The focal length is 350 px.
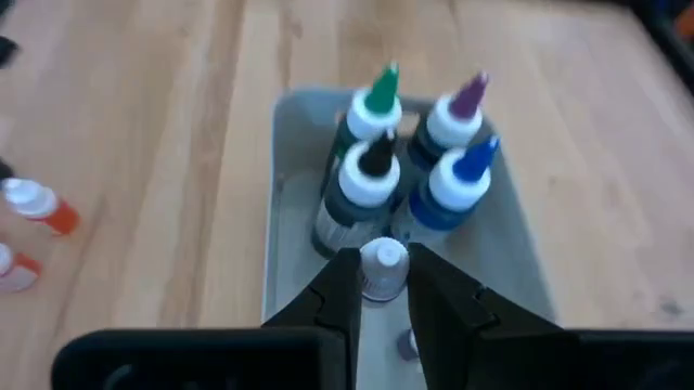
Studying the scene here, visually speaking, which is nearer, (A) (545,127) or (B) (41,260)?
(B) (41,260)

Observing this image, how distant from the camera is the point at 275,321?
61 mm

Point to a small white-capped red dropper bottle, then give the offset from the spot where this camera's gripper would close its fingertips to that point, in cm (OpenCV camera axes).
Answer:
(381,269), offset (-0.2, 0.0, -2.0)

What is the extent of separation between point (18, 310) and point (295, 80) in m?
0.248

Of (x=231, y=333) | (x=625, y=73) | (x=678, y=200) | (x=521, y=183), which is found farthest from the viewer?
(x=625, y=73)

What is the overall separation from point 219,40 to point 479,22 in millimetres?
301

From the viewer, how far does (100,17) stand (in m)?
0.305

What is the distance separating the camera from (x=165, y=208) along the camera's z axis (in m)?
0.236

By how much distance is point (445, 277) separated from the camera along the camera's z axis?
0.080 metres

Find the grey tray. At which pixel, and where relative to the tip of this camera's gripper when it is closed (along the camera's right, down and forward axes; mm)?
(283,217), offset (-56, -4, 138)

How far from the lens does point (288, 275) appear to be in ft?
0.752

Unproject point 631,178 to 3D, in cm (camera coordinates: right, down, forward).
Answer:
(28.0, -1.8, 34.4)

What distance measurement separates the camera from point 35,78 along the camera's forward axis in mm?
264

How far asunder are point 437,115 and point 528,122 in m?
0.207

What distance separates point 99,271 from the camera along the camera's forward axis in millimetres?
210

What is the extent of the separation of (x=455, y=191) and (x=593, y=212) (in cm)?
21.9

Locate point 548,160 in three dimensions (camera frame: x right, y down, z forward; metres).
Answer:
(0.189, -0.034, 0.331)

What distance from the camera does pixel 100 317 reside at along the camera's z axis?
0.198 meters

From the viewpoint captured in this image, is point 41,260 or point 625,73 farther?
point 625,73
